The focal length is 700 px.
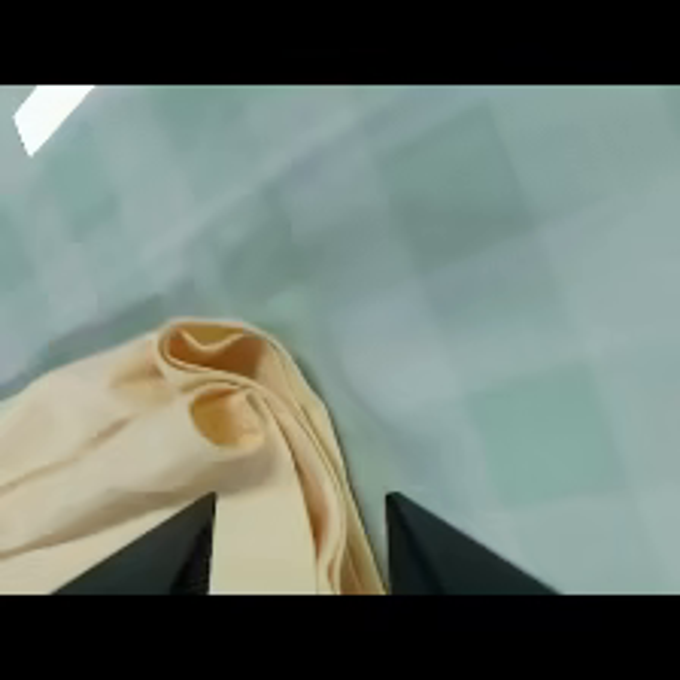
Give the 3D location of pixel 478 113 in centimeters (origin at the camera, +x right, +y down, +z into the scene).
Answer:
(5.3, -7.7, 20.4)

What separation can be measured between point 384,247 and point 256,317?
0.216 feet

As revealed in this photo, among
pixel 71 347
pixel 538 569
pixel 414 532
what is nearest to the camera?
pixel 414 532

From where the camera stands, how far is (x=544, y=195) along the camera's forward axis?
0.652ft

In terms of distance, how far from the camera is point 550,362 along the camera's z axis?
0.21 meters

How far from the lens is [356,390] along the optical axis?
256mm

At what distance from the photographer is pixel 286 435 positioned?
0.27 meters

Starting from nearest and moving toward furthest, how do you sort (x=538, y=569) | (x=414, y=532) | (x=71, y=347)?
(x=414, y=532)
(x=538, y=569)
(x=71, y=347)

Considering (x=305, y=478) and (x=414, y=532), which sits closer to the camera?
(x=414, y=532)

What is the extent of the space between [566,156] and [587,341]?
52 millimetres

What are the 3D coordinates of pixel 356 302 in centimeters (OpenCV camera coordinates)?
(2.2, -2.7, 24.6)

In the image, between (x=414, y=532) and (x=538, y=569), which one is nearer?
(x=414, y=532)

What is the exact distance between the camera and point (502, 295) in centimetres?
21.4

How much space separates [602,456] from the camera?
0.21 meters

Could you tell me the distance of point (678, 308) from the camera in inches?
7.31

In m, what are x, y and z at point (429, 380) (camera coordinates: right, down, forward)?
(0.046, 0.001, 0.236)

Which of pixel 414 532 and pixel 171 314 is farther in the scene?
pixel 171 314

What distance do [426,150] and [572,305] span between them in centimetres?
6.5

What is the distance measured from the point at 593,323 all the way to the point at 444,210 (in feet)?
0.18

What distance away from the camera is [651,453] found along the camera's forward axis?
199mm

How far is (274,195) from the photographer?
255 mm

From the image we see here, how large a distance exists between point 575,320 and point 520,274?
0.02 meters
